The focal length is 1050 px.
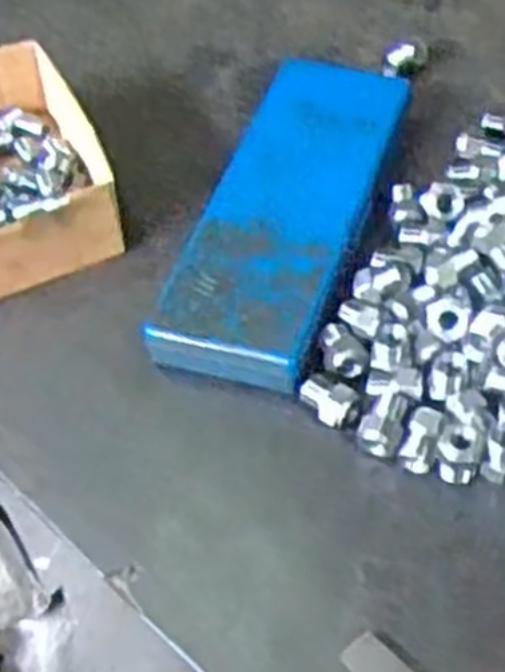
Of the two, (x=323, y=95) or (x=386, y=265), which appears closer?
(x=386, y=265)

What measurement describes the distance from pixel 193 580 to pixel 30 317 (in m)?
0.194

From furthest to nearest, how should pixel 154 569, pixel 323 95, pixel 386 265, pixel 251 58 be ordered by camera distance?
pixel 251 58, pixel 323 95, pixel 386 265, pixel 154 569

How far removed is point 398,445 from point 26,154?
32.8 centimetres

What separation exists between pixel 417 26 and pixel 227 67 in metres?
0.141

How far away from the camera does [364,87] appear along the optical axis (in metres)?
0.687

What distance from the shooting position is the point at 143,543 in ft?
1.734

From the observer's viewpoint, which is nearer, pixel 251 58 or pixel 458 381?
pixel 458 381

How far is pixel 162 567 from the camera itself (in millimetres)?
518

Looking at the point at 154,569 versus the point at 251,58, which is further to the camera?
the point at 251,58

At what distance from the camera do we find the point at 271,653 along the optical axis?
47.9cm

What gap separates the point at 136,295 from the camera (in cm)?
62.7

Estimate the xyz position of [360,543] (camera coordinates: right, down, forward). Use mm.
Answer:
(53, 103, 512)

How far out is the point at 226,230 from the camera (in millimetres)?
617

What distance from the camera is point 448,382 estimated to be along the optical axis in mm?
539

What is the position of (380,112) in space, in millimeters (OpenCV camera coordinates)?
(80, -137, 664)

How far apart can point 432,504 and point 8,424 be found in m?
0.236

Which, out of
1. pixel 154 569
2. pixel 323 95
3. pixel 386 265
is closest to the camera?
pixel 154 569

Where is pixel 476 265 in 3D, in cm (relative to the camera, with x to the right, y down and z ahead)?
(12.2, -3.8, 57.3)

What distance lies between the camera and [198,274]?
1.943 ft

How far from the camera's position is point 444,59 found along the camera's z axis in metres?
0.751

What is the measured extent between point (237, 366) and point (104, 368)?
0.091 m

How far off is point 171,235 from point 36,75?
0.160 metres
